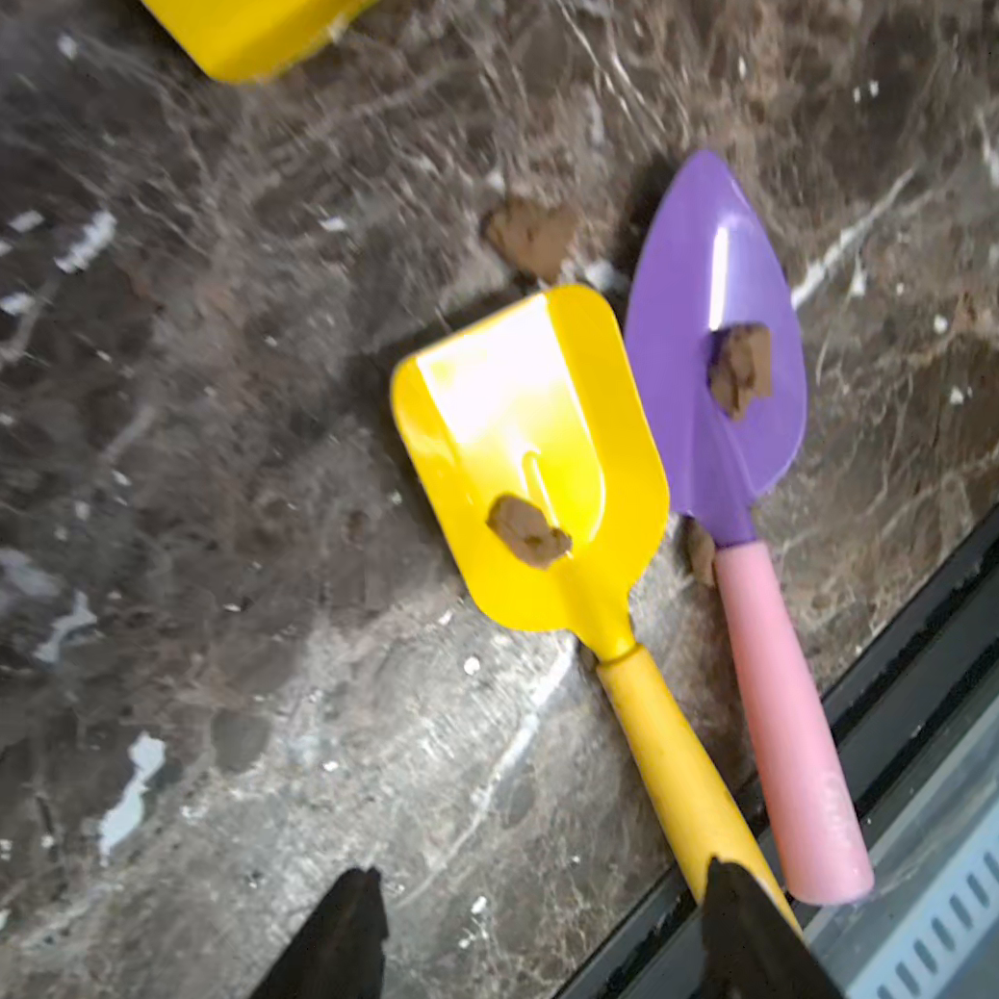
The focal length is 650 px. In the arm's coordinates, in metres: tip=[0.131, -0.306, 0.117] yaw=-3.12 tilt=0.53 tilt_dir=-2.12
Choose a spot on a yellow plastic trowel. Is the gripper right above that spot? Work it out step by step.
Yellow plastic trowel: pixel (250, 19)
Going straight down, the gripper lands at: (427, 693)
Offset right in the picture ≈ -0.044 m
Offset up in the picture ≈ 0.165 m
Picture right, in the arm's axes = (cos(yaw), sin(yaw)) = (cos(-3.12), sin(-3.12)) = (-1.000, -0.022)
Picture up, in the arm's axes = (-sin(yaw), cos(yaw)) = (0.022, -1.000)
Move = offset right × picture right + offset up × picture up = -0.044 × (-1.000, -0.022) + 0.165 × (0.022, -1.000) = (0.048, -0.164) m
Target = tip + move = (0.131, -0.306) + (0.048, -0.164) = (0.179, -0.470) m
Length of the move = √(0.048² + (-0.164)²) = 0.171 m
Lined up (within 0.02 m)? 0.171 ≥ 0.02, so no
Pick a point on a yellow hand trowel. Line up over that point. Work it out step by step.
Yellow hand trowel: pixel (520, 416)
Going straight down, the gripper lands at: (427, 693)
Offset right in the picture ≈ 0.027 m
Offset up in the picture ≈ 0.077 m
Picture right, in the arm's axes = (cos(yaw), sin(yaw)) = (cos(-3.12), sin(-3.12)) = (-1.000, -0.022)
Picture up, in the arm's axes = (-sin(yaw), cos(yaw)) = (0.022, -1.000)
Move = offset right × picture right + offset up × picture up = 0.027 × (-1.000, -0.022) + 0.077 × (0.022, -1.000) = (-0.025, -0.078) m
Target = tip + move = (0.131, -0.306) + (-0.025, -0.078) = (0.106, -0.384) m
Length of the move = √((-0.025)² + (-0.078)²) = 0.082 m
Lined up already (within 0.02 m)? 0.082 ≥ 0.02, so no
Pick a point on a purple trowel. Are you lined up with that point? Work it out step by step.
Purple trowel: pixel (712, 280)
Going straight down, the gripper lands at: (427, 693)
Offset right in the picture ≈ 0.090 m
Offset up in the picture ≈ 0.119 m
Picture right, in the arm's axes = (cos(yaw), sin(yaw)) = (cos(-3.12), sin(-3.12)) = (-1.000, -0.022)
Picture up, in the arm's axes = (-sin(yaw), cos(yaw)) = (0.022, -1.000)
Move = offset right × picture right + offset up × picture up = 0.090 × (-1.000, -0.022) + 0.119 × (0.022, -1.000) = (-0.087, -0.121) m
Target = tip + move = (0.131, -0.306) + (-0.087, -0.121) = (0.044, -0.427) m
Length of the move = √((-0.087)² + (-0.121)²) = 0.149 m
Lined up (within 0.02 m)? 0.149 ≥ 0.02, so no
